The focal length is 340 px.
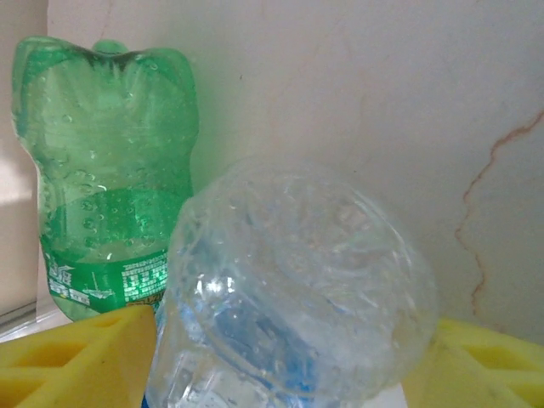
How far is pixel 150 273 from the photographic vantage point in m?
0.121

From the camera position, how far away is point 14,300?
52.5 cm

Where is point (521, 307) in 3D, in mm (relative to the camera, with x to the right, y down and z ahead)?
(62, 25, 81)

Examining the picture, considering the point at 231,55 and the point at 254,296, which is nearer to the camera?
the point at 254,296

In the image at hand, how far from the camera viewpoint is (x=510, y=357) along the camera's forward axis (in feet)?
0.228

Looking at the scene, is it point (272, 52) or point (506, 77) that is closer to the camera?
point (506, 77)

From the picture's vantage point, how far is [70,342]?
7.1 centimetres

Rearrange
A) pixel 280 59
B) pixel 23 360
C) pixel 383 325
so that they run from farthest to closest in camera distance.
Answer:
pixel 280 59, pixel 383 325, pixel 23 360

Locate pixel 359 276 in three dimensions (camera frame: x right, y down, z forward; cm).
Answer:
(2.4, 2.0, 9.0)

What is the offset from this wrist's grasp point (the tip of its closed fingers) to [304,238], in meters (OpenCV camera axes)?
(0.008, -0.024, 0.002)

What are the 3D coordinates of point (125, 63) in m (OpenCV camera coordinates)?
(-0.047, -0.046, 0.108)

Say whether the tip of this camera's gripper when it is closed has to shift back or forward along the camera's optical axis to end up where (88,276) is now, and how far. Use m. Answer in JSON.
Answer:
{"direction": "forward", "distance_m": 0.022}

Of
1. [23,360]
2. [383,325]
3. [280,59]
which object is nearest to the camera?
[23,360]

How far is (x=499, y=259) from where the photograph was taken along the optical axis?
0.081 meters

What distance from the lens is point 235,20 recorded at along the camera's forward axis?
4.49 inches

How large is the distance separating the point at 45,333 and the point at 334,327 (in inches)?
2.64

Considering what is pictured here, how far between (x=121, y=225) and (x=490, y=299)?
11.1cm

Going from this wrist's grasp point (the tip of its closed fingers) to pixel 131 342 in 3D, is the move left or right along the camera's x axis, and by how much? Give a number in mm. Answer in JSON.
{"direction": "left", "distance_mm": 35}

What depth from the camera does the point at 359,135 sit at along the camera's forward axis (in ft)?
0.315

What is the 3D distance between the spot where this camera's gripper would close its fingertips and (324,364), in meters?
0.017

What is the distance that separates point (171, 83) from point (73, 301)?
3.46 inches

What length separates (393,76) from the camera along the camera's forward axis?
0.086 metres

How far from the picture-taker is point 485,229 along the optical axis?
0.081 m

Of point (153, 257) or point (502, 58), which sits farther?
point (153, 257)

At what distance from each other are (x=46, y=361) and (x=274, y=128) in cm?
9.0

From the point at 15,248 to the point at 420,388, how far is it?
0.507 metres

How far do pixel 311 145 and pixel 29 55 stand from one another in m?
0.094
